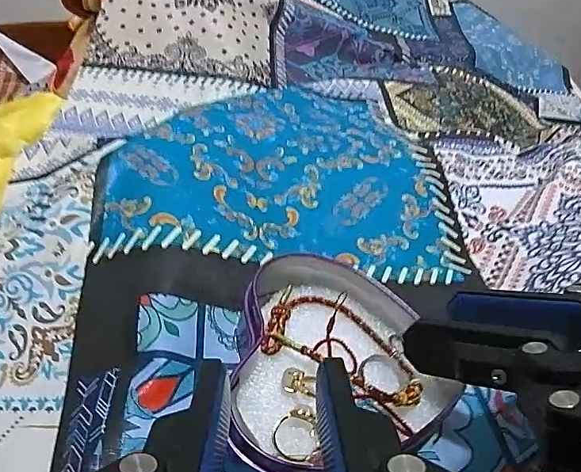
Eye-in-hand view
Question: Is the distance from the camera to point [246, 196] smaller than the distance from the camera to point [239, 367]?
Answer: no

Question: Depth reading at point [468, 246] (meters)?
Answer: 0.305

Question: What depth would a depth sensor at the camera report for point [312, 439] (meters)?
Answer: 0.165

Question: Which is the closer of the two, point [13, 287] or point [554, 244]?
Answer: point [13, 287]

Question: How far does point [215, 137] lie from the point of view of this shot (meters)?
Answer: 0.309

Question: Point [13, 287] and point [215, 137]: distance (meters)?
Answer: 0.157

